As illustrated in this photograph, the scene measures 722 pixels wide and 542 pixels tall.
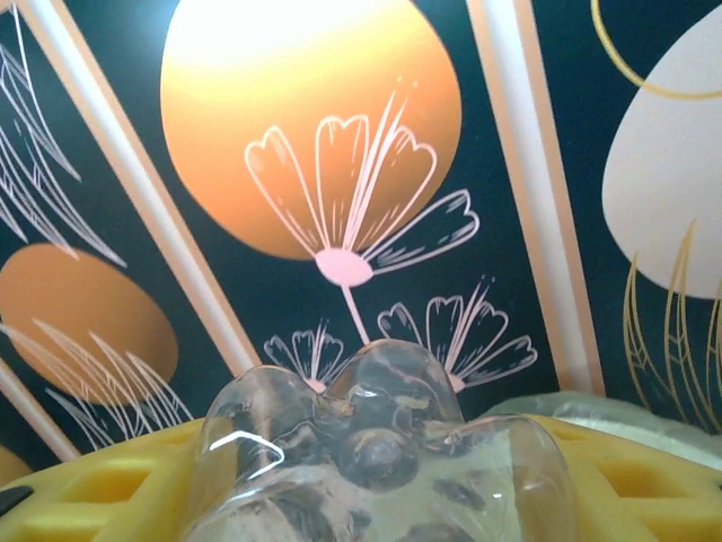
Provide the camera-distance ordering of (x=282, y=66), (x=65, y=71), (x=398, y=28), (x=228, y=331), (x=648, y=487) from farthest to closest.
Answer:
(x=228, y=331) → (x=65, y=71) → (x=282, y=66) → (x=398, y=28) → (x=648, y=487)

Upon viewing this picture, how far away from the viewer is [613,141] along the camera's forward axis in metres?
0.35

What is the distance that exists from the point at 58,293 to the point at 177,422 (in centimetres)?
21.6

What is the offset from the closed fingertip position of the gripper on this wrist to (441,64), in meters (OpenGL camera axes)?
(0.062, 0.200, -0.255)

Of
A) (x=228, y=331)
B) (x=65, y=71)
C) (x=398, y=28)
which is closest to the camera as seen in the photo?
(x=398, y=28)

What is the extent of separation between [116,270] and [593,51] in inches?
19.47

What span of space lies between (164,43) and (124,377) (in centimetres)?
39.6

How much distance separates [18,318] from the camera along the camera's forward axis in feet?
1.77

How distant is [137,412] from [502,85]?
57.4 centimetres

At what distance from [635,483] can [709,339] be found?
1.474 feet

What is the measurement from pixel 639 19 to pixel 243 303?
1.385 ft

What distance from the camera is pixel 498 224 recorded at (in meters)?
0.40

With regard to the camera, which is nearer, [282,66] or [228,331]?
[282,66]

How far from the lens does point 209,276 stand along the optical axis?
470 millimetres

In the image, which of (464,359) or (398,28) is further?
(464,359)

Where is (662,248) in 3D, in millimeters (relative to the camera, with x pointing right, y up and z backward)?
(264, 23, -386)

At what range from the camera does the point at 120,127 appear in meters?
0.41

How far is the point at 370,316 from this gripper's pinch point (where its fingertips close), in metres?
0.37

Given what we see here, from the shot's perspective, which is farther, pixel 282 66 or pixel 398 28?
pixel 282 66

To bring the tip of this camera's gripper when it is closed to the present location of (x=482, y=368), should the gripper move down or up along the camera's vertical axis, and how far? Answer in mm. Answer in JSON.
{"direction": "down", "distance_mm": 64}

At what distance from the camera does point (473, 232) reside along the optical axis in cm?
40.5

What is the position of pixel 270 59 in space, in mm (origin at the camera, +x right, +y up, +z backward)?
(-75, 178, -365)

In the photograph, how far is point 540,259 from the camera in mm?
407

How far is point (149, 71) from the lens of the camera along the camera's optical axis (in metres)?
0.39

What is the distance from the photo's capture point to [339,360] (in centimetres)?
49.5

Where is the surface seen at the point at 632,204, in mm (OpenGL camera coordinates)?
(230, 60, -373)

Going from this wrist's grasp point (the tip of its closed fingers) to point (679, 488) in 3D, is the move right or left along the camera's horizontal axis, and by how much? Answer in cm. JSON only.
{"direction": "right", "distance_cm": 4.4}
